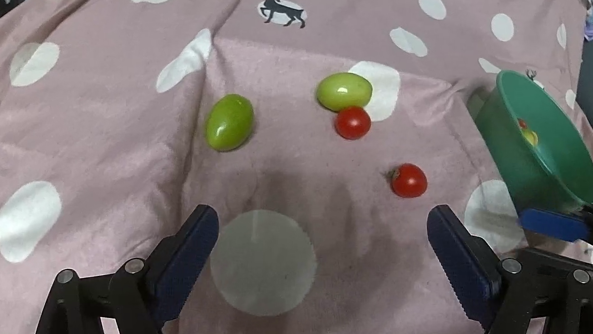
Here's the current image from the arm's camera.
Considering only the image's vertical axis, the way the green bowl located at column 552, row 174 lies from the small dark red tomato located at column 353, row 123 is down.
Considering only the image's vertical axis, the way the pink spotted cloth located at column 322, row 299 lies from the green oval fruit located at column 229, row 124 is down.
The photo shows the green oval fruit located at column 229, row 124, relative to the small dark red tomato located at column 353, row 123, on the left.
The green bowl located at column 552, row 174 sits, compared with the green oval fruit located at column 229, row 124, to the right in the photo.
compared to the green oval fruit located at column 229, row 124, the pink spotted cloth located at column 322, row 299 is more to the right in this shot.
